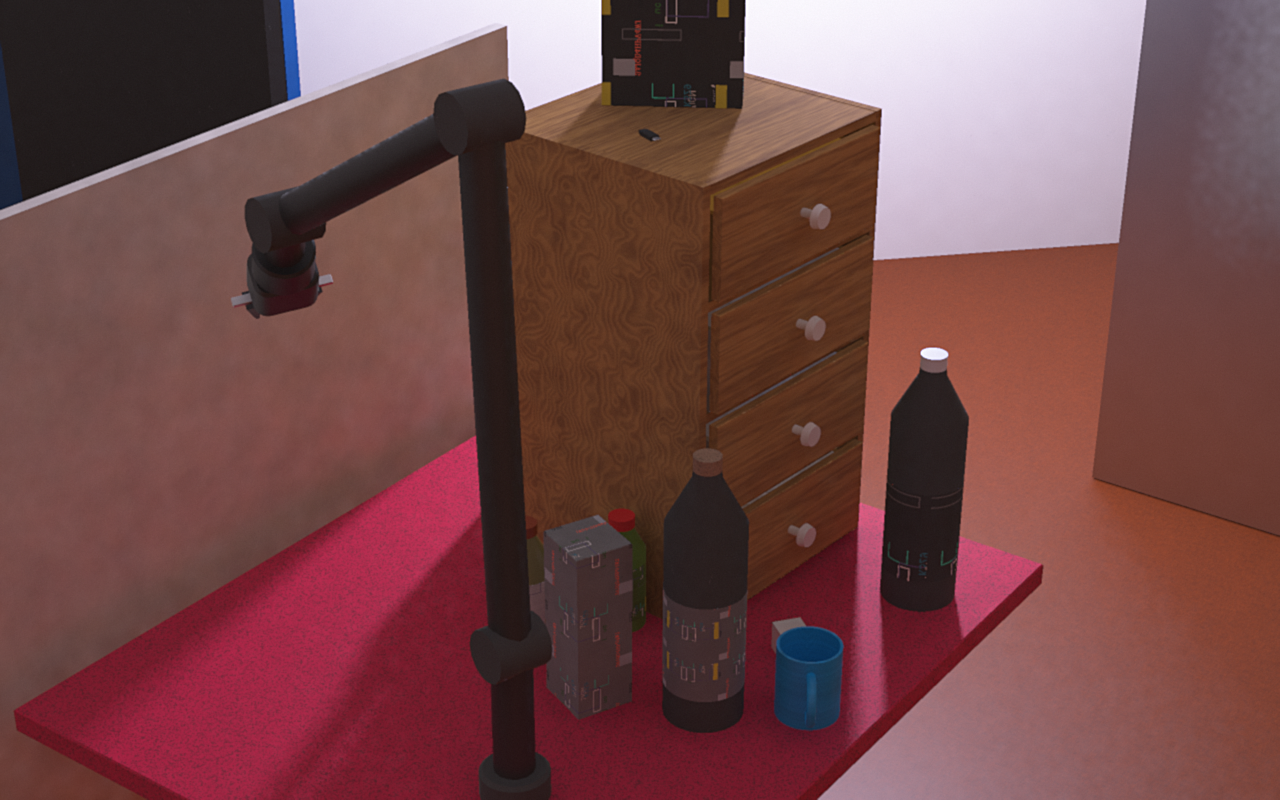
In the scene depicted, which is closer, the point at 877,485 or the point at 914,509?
the point at 914,509

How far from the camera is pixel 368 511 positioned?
8.736 ft

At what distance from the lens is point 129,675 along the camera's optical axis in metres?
2.341

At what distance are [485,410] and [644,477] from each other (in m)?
0.467

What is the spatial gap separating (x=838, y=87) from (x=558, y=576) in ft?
9.892

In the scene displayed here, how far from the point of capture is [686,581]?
216.9cm

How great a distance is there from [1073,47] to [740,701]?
3.213 meters

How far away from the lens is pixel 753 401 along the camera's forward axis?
2356 millimetres

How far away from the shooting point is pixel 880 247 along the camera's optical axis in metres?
5.252

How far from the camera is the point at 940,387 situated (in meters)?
2.355

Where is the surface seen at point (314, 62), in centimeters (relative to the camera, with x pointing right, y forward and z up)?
(-73.4, 478.5, 76.1)

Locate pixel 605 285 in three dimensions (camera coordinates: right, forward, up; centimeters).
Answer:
(-3.8, 231.2, 12.5)

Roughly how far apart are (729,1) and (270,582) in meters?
0.865

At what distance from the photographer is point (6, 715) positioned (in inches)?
92.70

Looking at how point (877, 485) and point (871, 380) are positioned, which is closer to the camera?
point (877, 485)

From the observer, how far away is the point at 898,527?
242.3cm

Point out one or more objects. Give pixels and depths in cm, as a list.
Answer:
- bottle (924,490): 238.6 cm
